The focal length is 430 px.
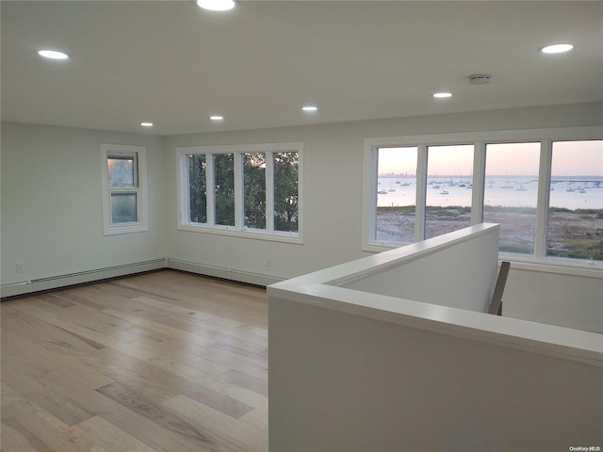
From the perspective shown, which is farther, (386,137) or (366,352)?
(386,137)

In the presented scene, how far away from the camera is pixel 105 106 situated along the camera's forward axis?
165 inches

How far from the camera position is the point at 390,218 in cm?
526

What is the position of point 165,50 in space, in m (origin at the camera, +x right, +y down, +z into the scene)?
(-0.73, -0.94, 2.32)

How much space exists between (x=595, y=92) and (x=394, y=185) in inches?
87.3

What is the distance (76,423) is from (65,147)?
171 inches

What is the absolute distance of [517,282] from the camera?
4.38 metres

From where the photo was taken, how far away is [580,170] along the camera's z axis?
13.5 feet

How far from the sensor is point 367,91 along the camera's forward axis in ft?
11.2

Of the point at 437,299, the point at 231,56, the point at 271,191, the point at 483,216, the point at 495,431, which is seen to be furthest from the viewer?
the point at 271,191

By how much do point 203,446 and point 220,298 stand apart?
3.22 metres

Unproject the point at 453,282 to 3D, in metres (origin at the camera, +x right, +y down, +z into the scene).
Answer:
(1.14, 0.43, 3.25)

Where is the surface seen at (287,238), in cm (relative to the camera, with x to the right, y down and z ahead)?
(-19, 18, 600)

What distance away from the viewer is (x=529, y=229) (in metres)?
4.41

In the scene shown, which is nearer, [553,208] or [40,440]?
[40,440]

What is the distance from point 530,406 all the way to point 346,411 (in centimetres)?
64

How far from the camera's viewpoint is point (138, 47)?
2.28 m

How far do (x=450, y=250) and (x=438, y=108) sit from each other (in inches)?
71.1

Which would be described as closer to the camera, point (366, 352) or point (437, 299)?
point (366, 352)

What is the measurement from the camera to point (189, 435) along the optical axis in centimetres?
265

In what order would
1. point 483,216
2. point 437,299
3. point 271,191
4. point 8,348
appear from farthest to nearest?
point 271,191 > point 483,216 > point 8,348 > point 437,299

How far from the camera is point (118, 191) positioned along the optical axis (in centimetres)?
671

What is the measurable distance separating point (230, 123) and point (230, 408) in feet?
12.0
